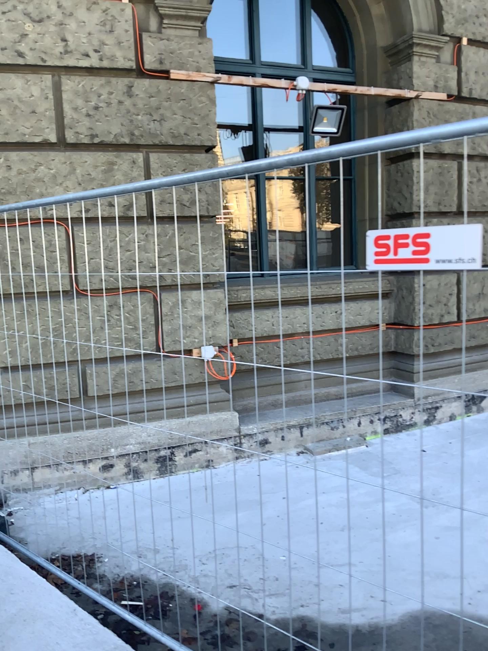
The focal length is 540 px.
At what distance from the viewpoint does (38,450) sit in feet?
12.5

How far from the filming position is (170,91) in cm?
386

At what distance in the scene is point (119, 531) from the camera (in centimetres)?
330

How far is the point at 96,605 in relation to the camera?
2559 millimetres

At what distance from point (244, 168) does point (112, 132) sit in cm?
256

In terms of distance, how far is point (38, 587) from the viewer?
95.8 inches

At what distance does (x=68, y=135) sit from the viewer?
3.74m

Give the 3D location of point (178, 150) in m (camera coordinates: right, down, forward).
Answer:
(-0.48, -1.23, 3.94)

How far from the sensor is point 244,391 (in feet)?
15.1

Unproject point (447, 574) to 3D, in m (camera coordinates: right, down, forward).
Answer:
(1.05, 1.31, 2.75)

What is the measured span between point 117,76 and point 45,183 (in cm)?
90

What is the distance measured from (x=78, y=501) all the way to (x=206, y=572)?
1.09m

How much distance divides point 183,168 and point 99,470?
2.30m

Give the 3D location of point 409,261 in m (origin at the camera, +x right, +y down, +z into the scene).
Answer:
(0.40, -0.14, 1.31)

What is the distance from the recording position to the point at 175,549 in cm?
312

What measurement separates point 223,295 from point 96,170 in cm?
181

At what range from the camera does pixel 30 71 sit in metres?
3.63
